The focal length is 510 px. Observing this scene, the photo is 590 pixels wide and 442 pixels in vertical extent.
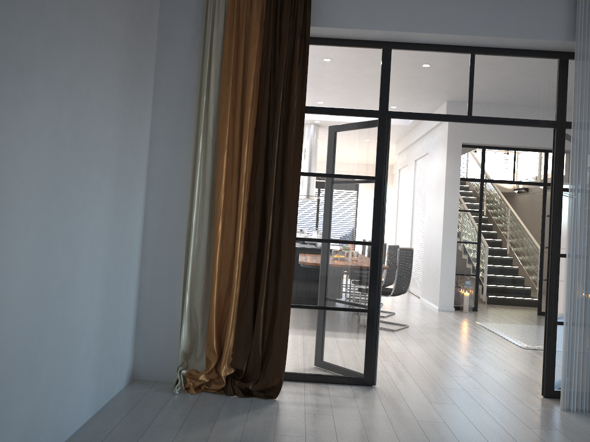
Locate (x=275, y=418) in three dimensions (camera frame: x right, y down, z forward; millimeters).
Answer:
(-124, 1310, 3176)

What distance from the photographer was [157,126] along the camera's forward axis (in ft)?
12.5

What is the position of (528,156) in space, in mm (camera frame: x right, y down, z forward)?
(3817, -843, 8366)

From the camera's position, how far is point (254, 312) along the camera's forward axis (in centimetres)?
368

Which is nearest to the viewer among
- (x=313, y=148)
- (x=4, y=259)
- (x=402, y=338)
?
(x=4, y=259)

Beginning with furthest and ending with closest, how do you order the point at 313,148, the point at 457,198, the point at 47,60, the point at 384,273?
the point at 384,273 > the point at 457,198 > the point at 313,148 > the point at 47,60

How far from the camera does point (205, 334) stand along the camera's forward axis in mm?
3709

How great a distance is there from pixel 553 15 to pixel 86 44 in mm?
3286

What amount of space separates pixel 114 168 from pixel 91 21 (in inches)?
34.2

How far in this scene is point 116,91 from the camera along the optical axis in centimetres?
310

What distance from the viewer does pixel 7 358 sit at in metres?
2.09

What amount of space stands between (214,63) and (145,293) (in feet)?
5.84

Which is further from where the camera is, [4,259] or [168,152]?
[168,152]

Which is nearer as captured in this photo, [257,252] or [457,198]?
[257,252]

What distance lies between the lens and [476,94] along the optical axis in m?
4.03

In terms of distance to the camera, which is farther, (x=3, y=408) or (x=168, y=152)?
(x=168, y=152)

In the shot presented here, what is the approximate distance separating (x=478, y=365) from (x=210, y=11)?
3.89 m

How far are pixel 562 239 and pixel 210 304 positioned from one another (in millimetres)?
2742

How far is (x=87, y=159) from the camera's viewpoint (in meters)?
2.75

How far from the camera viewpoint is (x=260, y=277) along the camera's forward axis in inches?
145

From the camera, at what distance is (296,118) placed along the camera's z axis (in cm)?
368

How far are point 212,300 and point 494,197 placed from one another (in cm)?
962

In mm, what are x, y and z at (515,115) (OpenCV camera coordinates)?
(1733, -726, 4016)
